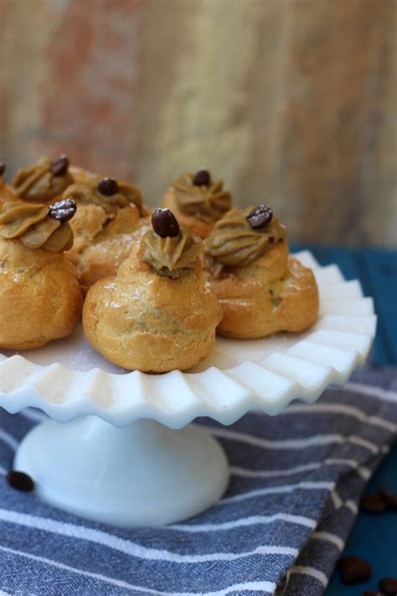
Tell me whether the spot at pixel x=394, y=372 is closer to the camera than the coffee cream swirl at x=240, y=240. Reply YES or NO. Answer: NO
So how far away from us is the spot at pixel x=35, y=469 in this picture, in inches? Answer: approximately 19.4 in
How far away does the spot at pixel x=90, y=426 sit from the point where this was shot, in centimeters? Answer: approximately 50.1 cm
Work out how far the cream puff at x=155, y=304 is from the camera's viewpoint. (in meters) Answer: approximately 0.422 m
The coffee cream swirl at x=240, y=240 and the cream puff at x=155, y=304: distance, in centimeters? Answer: approximately 5.8 cm
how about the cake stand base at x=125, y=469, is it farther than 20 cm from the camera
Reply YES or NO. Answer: YES
